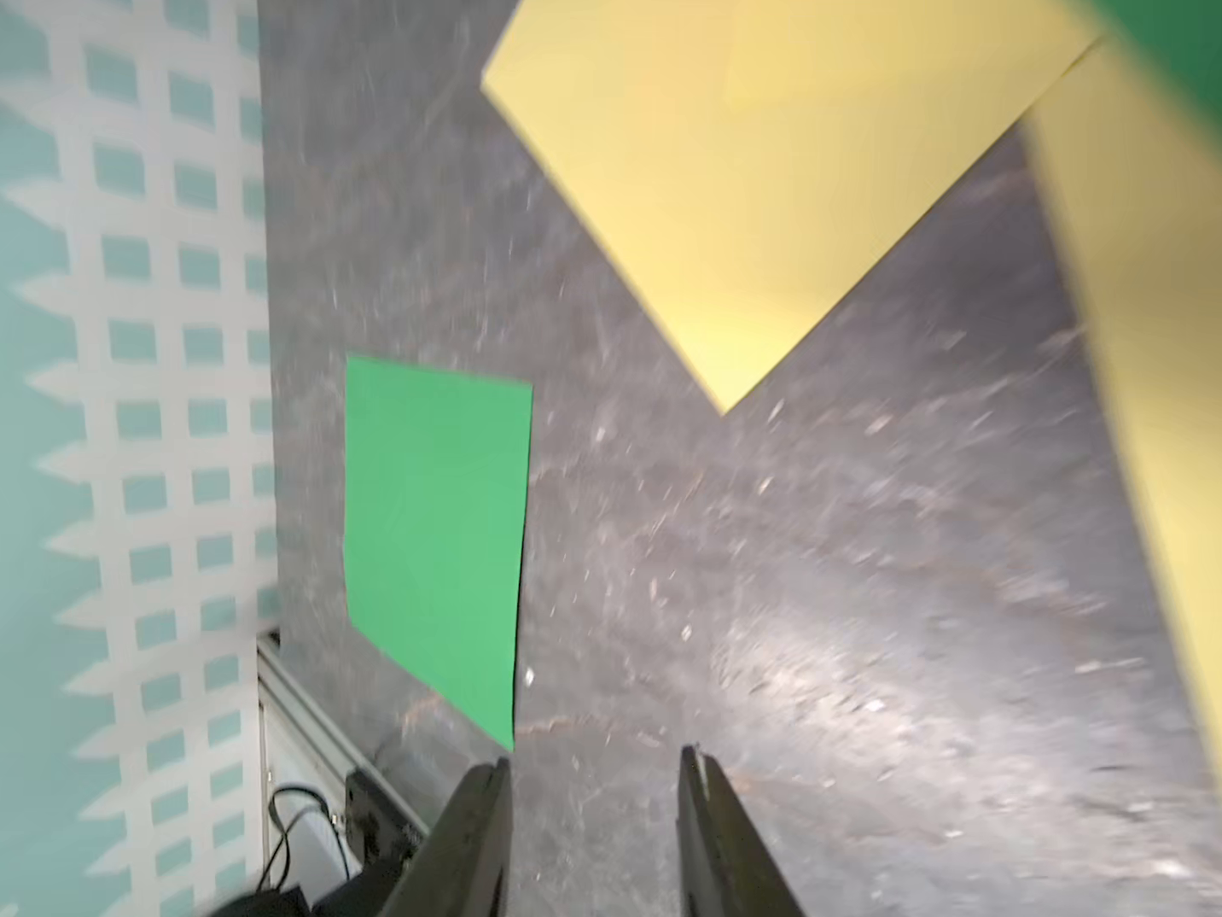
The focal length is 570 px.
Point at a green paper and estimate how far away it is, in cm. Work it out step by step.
Location: (435, 427)
Opposite edges: (422, 681), (439, 370)
Size in the image = √((439 - 422)² + (681 - 370)²) = 311 px
Physical size ≈ 18.7 cm
Depth = focal length · physical size / size in the image = 570 · 18.7 / 311 = 34.3 cm
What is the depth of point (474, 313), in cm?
30.3
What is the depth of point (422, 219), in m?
0.325
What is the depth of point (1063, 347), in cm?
14.6
